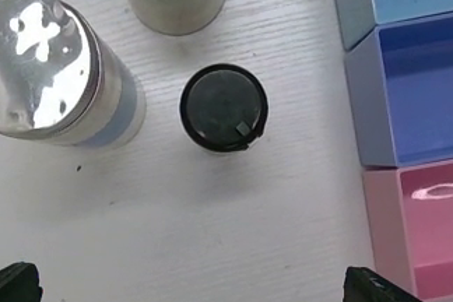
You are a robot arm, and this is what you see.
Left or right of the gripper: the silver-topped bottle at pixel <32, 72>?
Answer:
Left.
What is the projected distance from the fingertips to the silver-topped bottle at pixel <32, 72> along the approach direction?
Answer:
About 93 millimetres.
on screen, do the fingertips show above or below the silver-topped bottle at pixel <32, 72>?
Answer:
Below.
